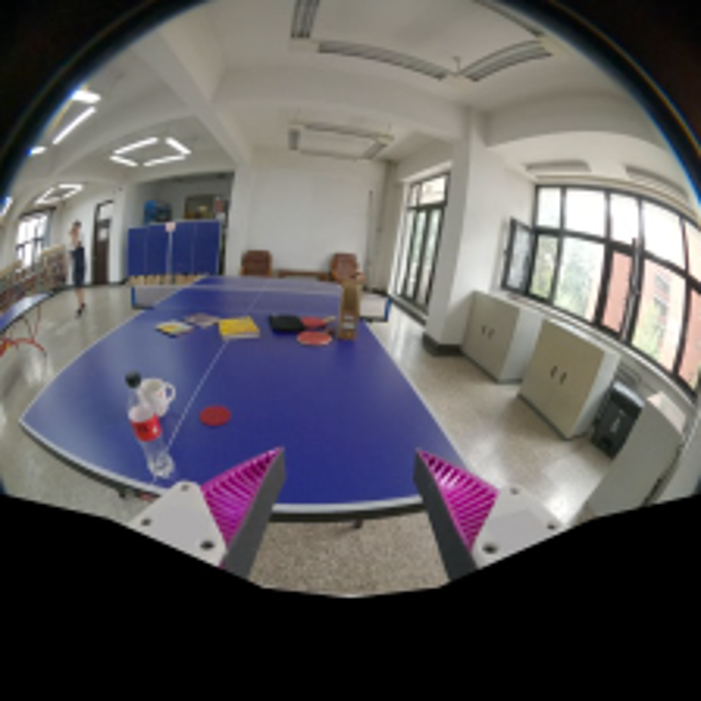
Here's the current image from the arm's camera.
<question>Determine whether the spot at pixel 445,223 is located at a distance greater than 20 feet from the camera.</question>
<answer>no</answer>
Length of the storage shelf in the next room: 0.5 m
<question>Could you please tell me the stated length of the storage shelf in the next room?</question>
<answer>0.5 m</answer>
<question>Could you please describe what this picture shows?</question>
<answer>A gripper with pink-ribbed fingers faces a blue table tennis table holding a bottle, a white mug and several other items, in a bright room with large windows.</answer>
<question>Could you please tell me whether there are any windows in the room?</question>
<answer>Yes, there are windows in the room.</answer>
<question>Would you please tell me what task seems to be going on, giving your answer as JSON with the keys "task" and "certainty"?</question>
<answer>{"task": "possibly picking up or moving items on the table with a two-fingered gripper", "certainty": "low, as nothing is being held yet"}</answer>
